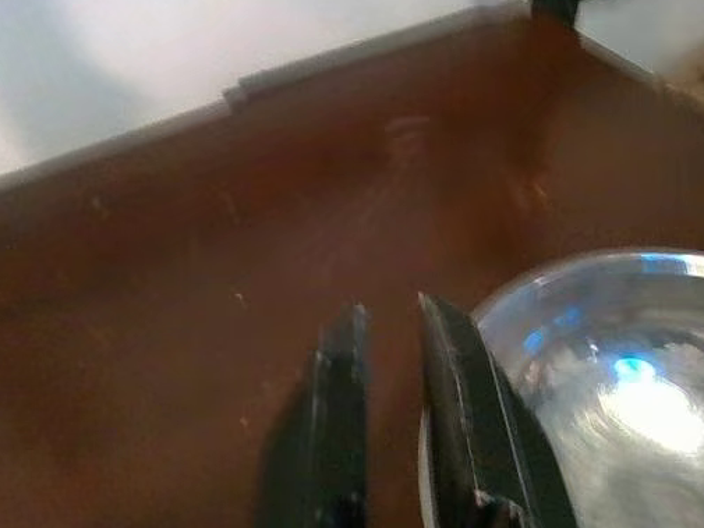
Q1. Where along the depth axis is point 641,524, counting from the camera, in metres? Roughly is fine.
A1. 0.16

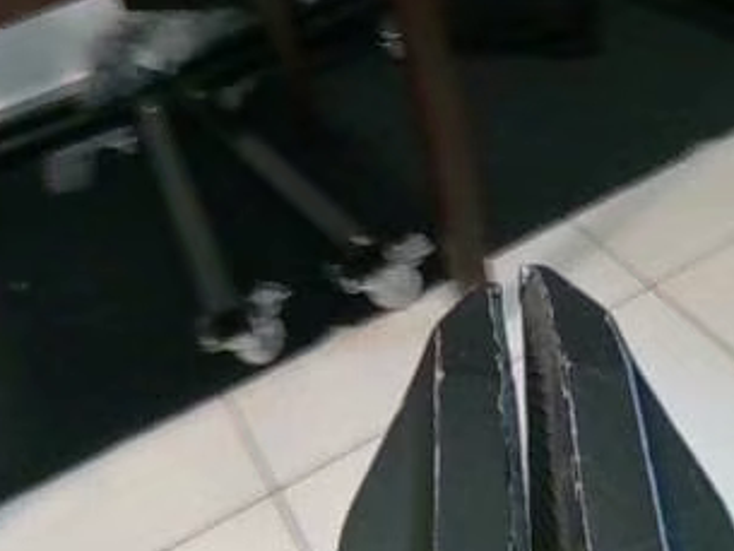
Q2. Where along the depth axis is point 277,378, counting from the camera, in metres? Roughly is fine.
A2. 1.18

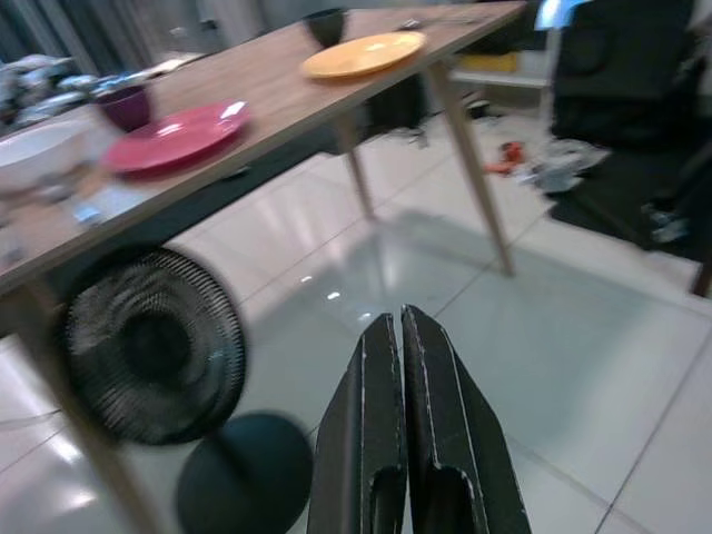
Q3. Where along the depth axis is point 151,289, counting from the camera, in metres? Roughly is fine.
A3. 0.65

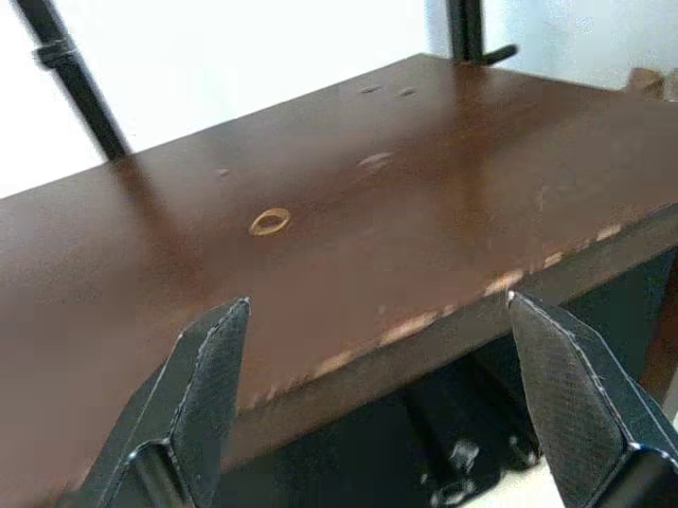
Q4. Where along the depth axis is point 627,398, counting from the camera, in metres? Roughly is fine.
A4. 0.07

